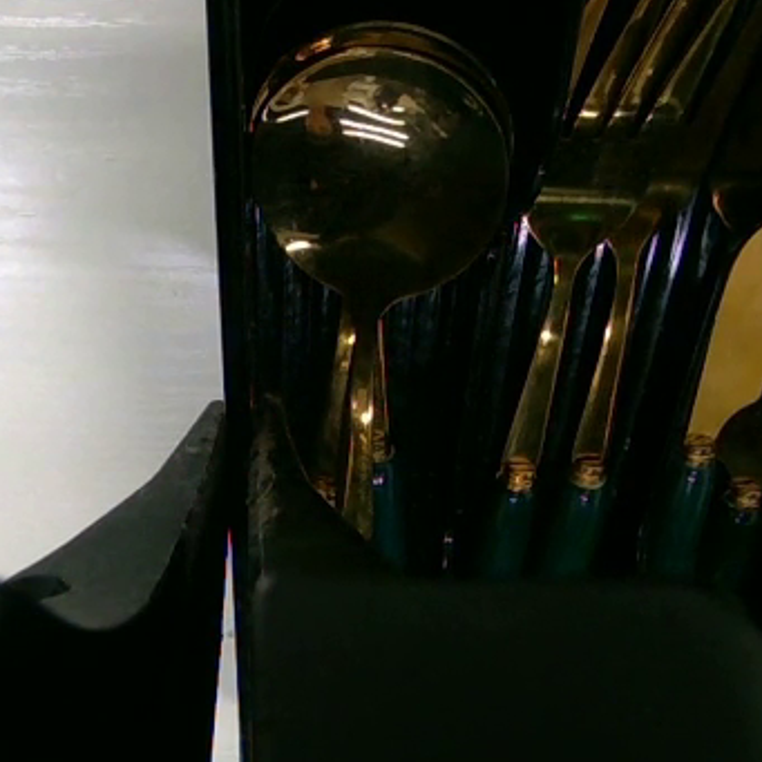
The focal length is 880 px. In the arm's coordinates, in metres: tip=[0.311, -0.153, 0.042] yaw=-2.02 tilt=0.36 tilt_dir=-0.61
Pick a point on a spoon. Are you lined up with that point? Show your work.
Spoon: pixel (378, 130)
Where the gripper would land: (239, 353)
Error right in the image ≈ 0.022 m
Error up in the image ≈ 0.046 m
Image right, in the arm's axes = (cos(yaw), sin(yaw)) = (cos(-2.02), sin(-2.02)) = (-0.434, -0.901)
Image up, in the arm's axes = (-sin(yaw), cos(yaw)) = (0.901, -0.434)
Move = error right · image right + error up · image up = 0.022 · (-0.434, -0.901) + 0.046 · (0.901, -0.434) = (0.032, -0.040) m
New position = tip + move = (0.311, -0.153) + (0.032, -0.040) = (0.343, -0.193) m
Distance to move = √(0.032² + (-0.040)²) = 0.051 m
Lined up (within 0.02 m)? 0.051 ≥ 0.02, so no
